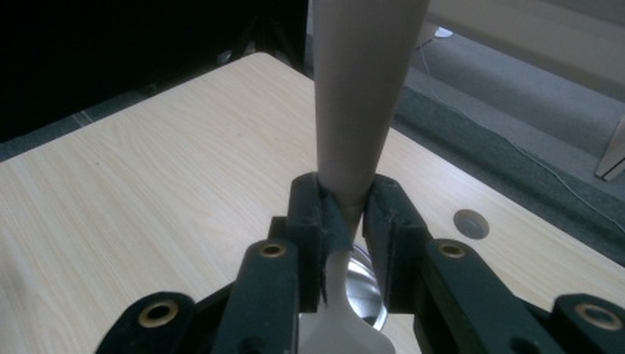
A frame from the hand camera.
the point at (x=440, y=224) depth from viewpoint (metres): 0.444
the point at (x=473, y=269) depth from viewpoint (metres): 0.064
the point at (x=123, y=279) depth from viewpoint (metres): 0.371
